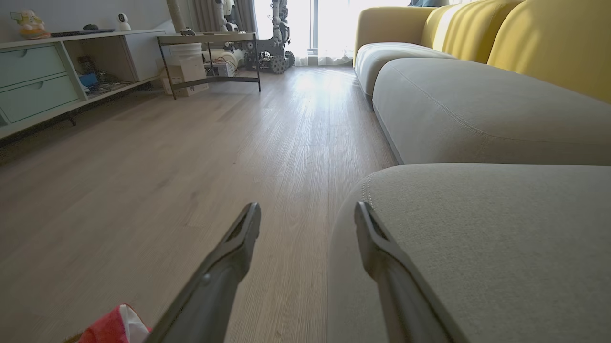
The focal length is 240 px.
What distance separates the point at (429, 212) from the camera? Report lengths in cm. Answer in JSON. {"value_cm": 25.9}
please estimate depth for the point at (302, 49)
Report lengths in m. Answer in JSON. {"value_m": 3.644}
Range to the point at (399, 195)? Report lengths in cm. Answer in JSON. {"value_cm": 29.9}
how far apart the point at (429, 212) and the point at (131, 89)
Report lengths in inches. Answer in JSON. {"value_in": 113.7}
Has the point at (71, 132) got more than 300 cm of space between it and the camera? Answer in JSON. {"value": false}
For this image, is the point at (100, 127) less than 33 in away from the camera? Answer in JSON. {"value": false}
